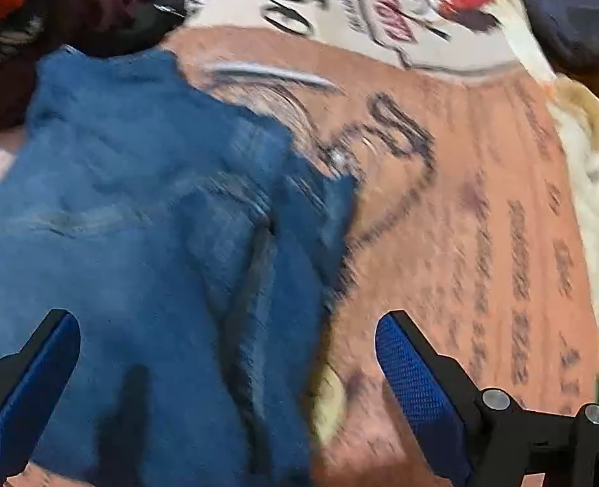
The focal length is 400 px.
**Guess how far the folded blue denim garment near 133,248 is from the lens. (in inches)**
about 6.5 inches

**Which is further into the scene, the surface at 391,194 or the surface at 365,279?**
the surface at 391,194

**What's the straight distance from the surface at 391,194 over to the surface at 379,403, in inches?**
about 5.7 inches

**Work out how far the surface at 379,403 is from the camera's viewpoint. (in inches)**
about 6.4 inches

